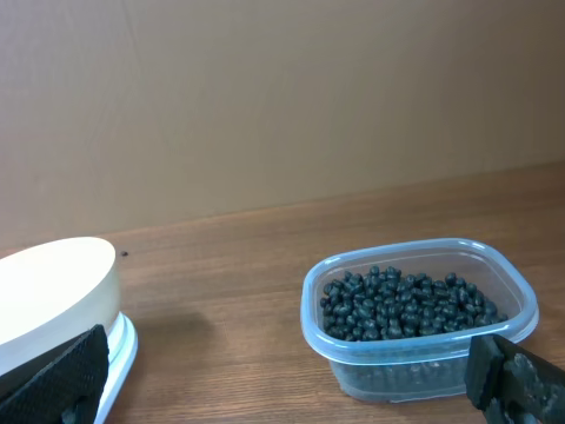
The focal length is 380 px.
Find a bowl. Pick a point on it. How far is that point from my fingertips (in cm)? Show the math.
Where the fingertips would meet: pixel (293, 351), depth ≈ 9.5 cm
Bowl: pixel (404, 370), depth ≈ 25.2 cm
Forward = object depth − fingertip depth = 25.2 − 9.5 = 15.7 cm
Right of the fingertips ≈ 7.3 cm
Down from the fingertips ≈ 7.1 cm
Total distance = √(forward² + right² + down²) = √(15.7² + 7.3² + 7.1²) = 18.7 cm
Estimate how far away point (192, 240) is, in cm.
58.5
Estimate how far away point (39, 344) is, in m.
0.277
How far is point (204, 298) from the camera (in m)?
0.446
